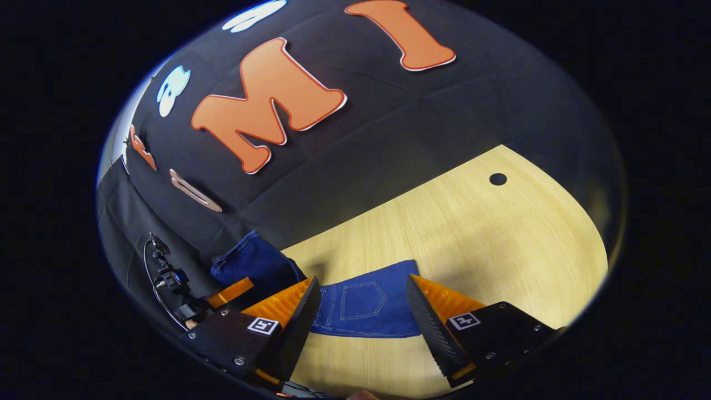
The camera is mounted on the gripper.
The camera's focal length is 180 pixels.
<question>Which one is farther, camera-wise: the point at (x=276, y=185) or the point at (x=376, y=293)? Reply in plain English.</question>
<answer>the point at (x=276, y=185)</answer>
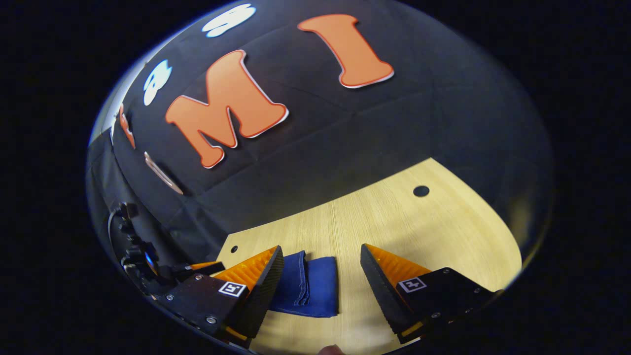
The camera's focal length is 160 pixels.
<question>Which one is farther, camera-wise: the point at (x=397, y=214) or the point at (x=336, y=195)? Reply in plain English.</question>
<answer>the point at (x=336, y=195)</answer>
